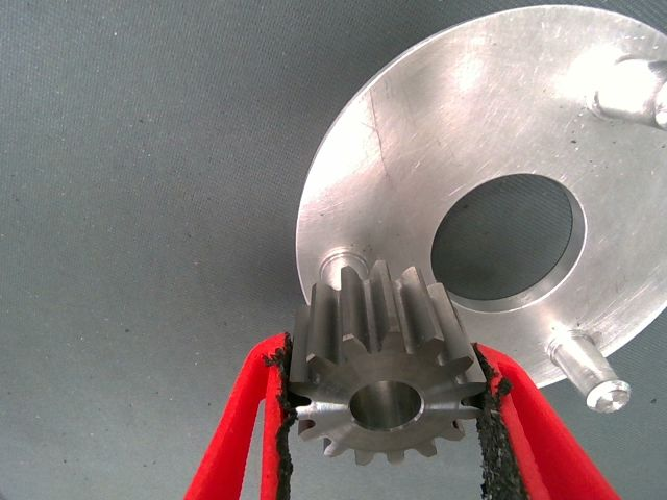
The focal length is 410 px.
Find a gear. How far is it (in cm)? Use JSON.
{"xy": [386, 365], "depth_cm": 7.9}
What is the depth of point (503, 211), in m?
0.132
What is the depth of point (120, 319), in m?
0.146
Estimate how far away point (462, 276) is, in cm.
14.3
